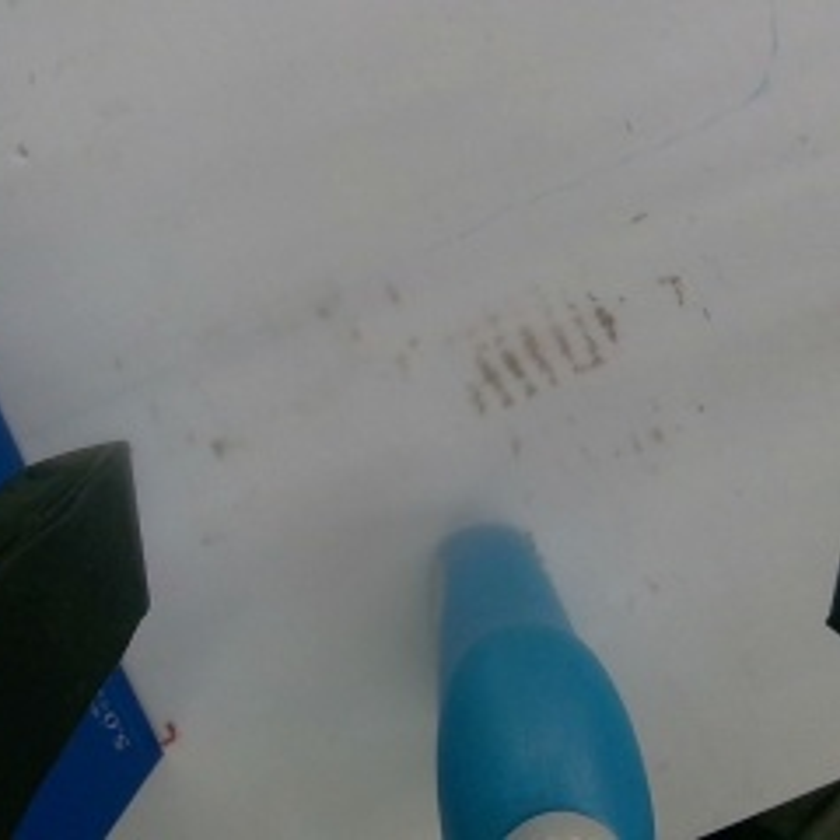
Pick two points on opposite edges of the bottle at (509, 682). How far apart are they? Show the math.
Real size: about 4.6 cm
Opposite edges: (439, 682), (610, 682)
Size in pixels = 610 - 439 = 171 px
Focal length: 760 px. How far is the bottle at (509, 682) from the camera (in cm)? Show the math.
Distance from the camera = focal length * real size / size in pixels = 760 * 4.6 / 171 = 20.4 cm
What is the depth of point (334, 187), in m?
0.332
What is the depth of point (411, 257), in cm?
33.4
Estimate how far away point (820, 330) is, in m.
0.336
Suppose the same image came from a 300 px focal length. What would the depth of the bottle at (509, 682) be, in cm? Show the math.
Distance from the camera = focal length * real size / size in pixels = 300 * 4.6 / 171 = 8.1 cm
